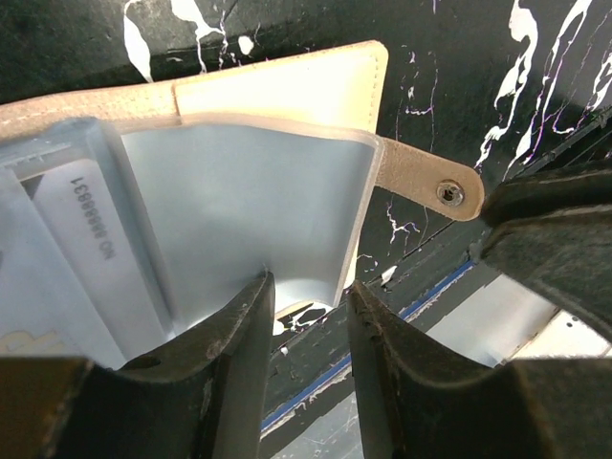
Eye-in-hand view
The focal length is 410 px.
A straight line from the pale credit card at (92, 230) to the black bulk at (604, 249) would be 11.3 centimetres long.
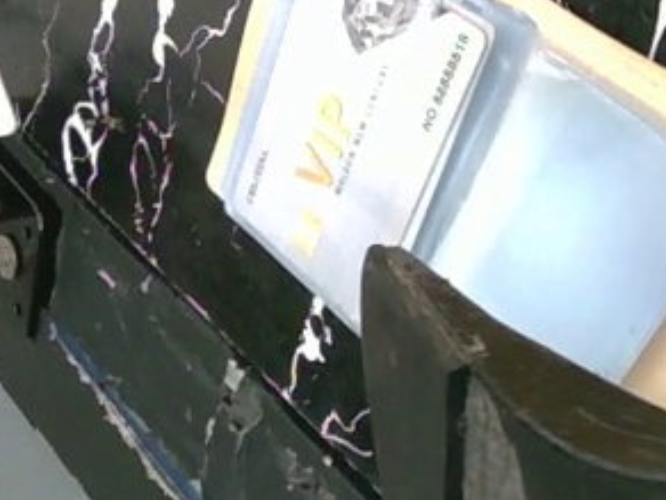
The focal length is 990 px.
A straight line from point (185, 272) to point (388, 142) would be 11.8 centimetres long.
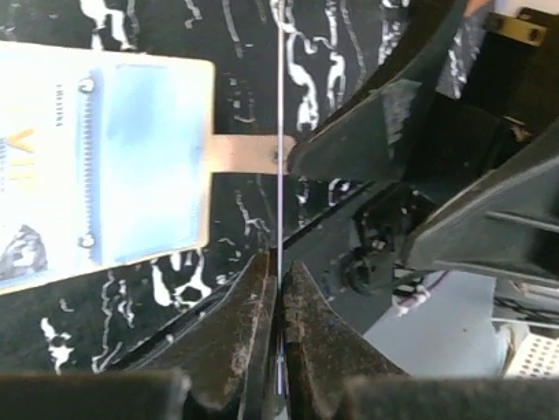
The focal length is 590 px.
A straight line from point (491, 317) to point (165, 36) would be 67.4 centimetres long.
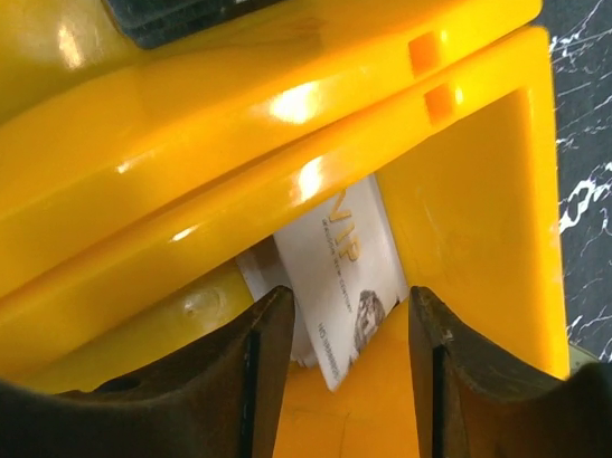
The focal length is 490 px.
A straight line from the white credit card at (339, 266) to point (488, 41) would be 9.8 centimetres long.
